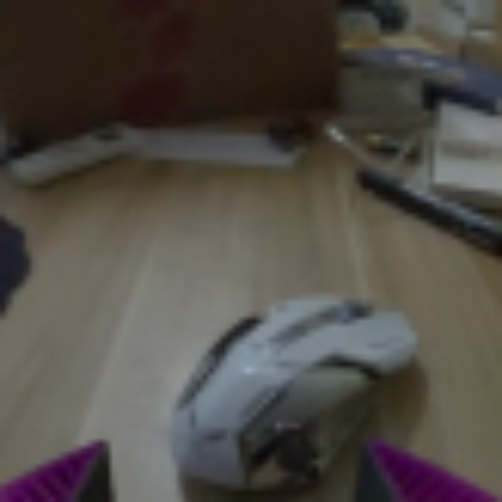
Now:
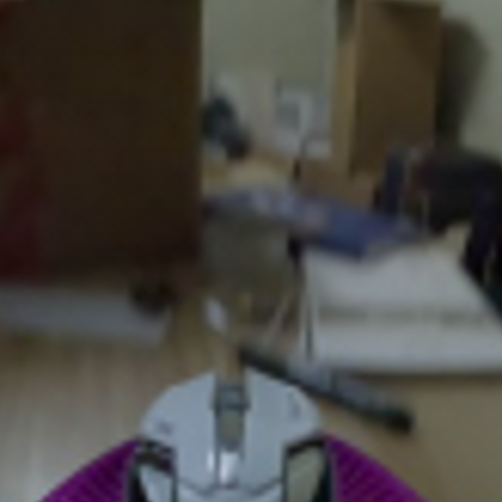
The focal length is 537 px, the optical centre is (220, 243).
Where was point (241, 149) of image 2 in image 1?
[396, 22]
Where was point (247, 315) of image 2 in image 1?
[374, 149]
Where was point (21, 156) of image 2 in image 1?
[162, 8]
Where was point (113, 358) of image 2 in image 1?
[241, 181]
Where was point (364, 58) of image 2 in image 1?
out of view
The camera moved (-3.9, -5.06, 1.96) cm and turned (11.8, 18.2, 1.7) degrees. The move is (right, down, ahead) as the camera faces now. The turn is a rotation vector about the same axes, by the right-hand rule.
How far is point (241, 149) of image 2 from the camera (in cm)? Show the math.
In image 1: (396, 22)
Lens distortion: too large to triangulate
Depth: about 120.3 cm
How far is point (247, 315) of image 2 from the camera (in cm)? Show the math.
In image 1: (374, 149)
Lens distortion: too large to triangulate
Depth: about 47.7 cm
